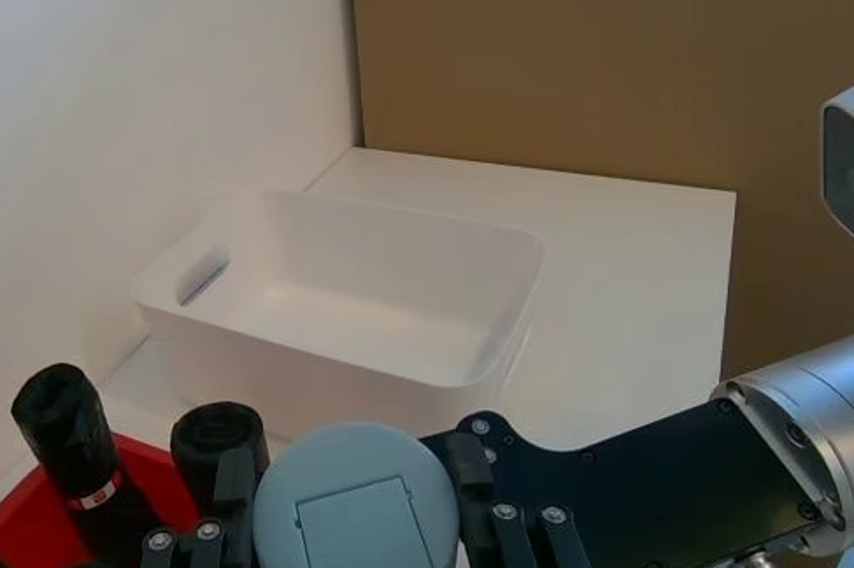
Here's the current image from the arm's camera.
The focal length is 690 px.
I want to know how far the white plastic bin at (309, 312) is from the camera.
0.682 m or so.
